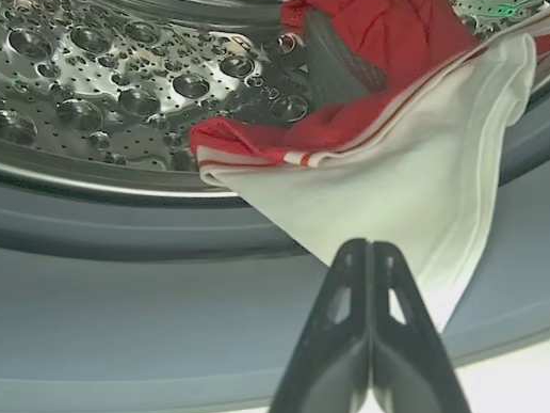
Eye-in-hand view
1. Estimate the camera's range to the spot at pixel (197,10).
Its depth is about 18.0 in.
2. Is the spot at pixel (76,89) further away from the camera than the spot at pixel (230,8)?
no
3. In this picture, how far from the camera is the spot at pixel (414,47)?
The depth is 13.5 in.
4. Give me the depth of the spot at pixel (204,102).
About 15.9 in.
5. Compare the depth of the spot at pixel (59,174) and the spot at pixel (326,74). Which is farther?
The spot at pixel (326,74) is deeper.
